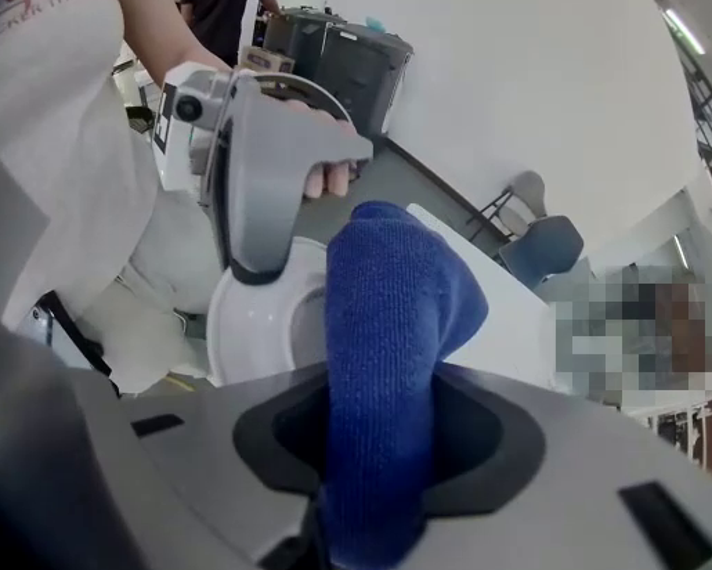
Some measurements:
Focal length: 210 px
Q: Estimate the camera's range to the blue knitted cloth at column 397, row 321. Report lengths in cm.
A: ~15.0 centimeters
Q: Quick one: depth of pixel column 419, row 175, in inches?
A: ~76.5 inches
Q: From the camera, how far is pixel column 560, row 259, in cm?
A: ~102.9 centimeters
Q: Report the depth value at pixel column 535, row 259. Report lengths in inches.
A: ~46.1 inches
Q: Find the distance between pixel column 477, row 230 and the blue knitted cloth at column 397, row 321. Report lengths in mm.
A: ~2142 millimeters
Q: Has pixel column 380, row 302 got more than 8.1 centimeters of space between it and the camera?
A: yep
